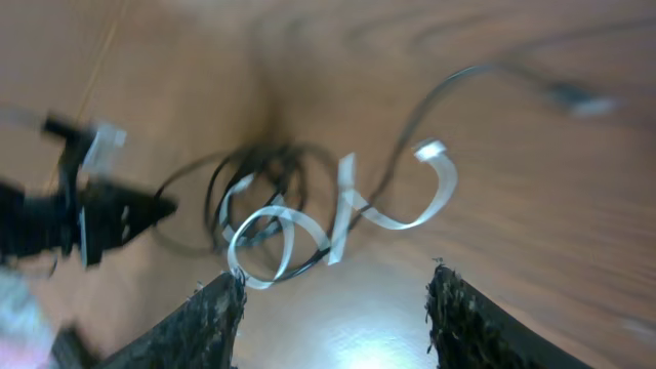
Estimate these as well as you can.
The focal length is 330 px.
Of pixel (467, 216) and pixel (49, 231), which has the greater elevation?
Pixel (49, 231)
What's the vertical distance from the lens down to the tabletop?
0.338 metres
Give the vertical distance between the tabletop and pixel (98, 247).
0.177 metres
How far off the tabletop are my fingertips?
0.252 metres
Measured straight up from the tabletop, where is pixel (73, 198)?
0.201 metres
